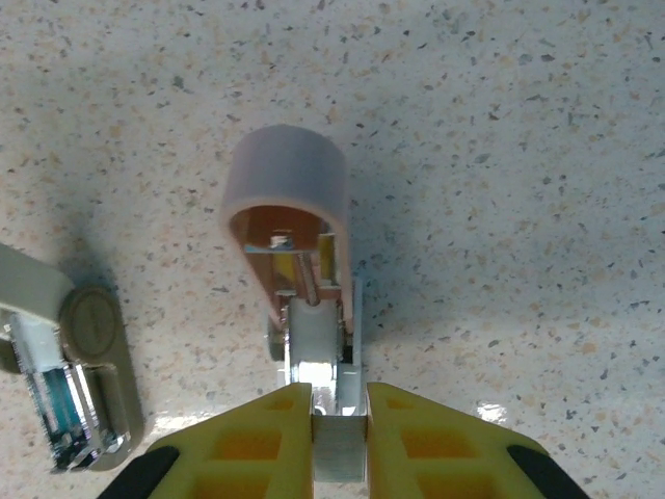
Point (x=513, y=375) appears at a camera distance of 13.2 cm.
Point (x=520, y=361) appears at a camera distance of 13.1 cm.
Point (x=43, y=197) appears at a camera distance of 13.8 cm.
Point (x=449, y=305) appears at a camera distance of 13.1 cm.
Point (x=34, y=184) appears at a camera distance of 13.8 cm.
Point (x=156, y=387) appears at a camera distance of 14.3 cm.
